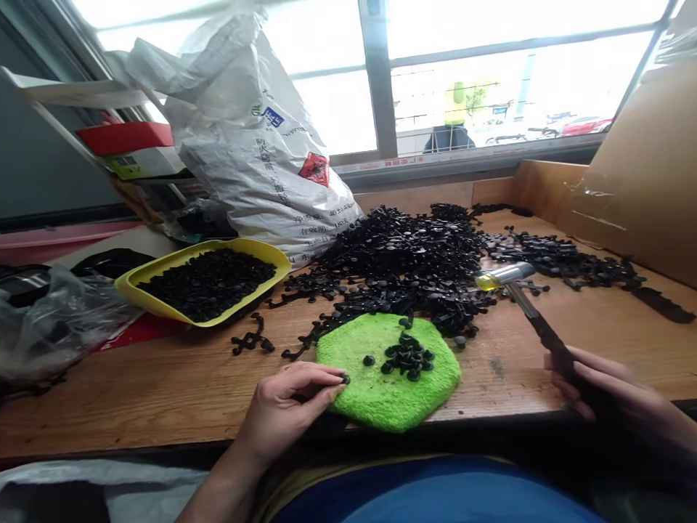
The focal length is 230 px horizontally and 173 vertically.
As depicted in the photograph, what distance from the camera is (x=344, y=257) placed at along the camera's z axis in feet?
1.826

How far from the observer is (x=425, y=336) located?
32.1cm

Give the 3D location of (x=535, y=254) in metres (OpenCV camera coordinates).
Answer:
(0.408, -0.022, 0.462)

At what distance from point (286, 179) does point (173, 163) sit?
0.943 feet

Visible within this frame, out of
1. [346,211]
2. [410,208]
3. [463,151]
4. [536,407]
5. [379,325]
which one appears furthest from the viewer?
[410,208]

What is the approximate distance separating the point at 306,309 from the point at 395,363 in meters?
0.239

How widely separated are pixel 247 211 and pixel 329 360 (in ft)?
1.462

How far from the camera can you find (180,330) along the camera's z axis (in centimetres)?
48.6

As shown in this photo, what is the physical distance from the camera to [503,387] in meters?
0.261

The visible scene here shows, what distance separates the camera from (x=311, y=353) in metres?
0.369

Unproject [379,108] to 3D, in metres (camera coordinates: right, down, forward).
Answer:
(0.093, -0.589, 0.662)

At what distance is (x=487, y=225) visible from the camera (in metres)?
0.679

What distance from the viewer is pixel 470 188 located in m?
0.819

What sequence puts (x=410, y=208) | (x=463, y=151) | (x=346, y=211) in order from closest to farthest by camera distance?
(x=346, y=211) < (x=463, y=151) < (x=410, y=208)

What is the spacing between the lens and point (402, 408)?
0.240 metres

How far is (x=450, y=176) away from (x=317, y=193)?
52.8 cm

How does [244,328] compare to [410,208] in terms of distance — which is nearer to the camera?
[244,328]

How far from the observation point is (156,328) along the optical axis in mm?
506

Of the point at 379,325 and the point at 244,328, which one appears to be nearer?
the point at 379,325

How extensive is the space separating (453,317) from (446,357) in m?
0.085

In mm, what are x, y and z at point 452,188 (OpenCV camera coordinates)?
(390, -363, 818)

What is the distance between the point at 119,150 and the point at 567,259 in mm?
1036

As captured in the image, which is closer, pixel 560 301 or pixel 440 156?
pixel 560 301
